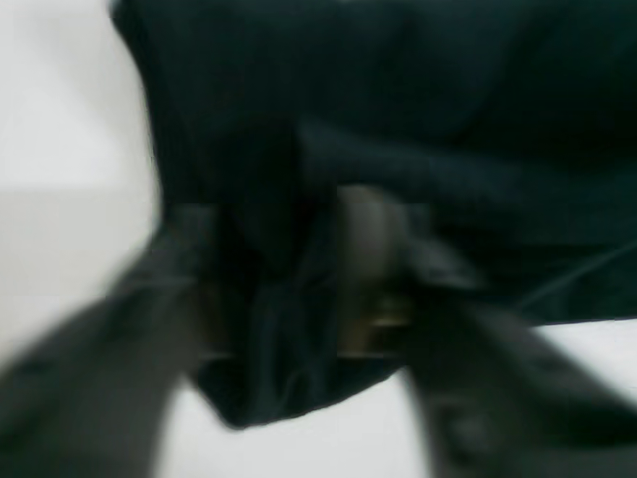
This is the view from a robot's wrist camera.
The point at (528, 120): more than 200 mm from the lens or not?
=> No
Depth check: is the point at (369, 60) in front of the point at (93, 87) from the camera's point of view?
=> Yes
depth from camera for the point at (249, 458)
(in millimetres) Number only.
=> 182
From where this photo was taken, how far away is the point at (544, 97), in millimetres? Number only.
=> 138
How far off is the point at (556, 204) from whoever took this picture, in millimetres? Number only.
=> 139
